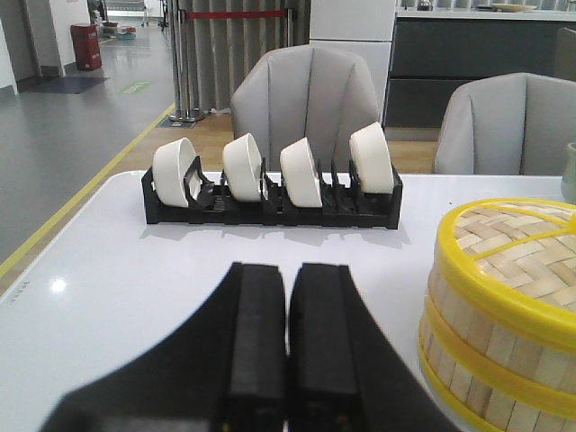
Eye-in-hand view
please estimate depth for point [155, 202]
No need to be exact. Estimated at 703 mm.
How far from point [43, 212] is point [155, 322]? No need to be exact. Looks like 2402 mm.
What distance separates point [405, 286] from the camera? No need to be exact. The camera is 580 mm from point [405, 286].
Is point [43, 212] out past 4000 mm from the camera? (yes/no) no
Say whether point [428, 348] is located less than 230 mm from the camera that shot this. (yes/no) no
